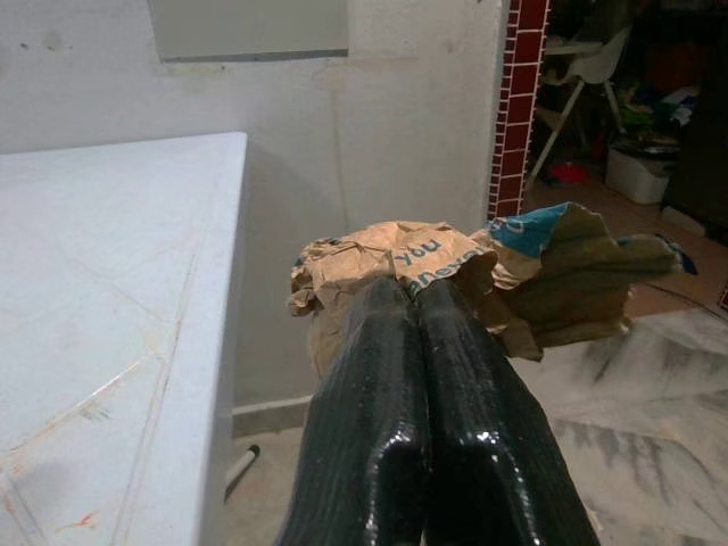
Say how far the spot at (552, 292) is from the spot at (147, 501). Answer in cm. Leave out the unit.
19.5
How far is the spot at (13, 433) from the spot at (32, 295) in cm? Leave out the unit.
16.3
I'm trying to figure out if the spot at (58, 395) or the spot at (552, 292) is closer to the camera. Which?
spot at (552, 292)
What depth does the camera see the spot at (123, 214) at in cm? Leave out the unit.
51.0
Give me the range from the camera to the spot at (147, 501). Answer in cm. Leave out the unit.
20.3
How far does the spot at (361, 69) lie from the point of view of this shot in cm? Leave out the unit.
82.2
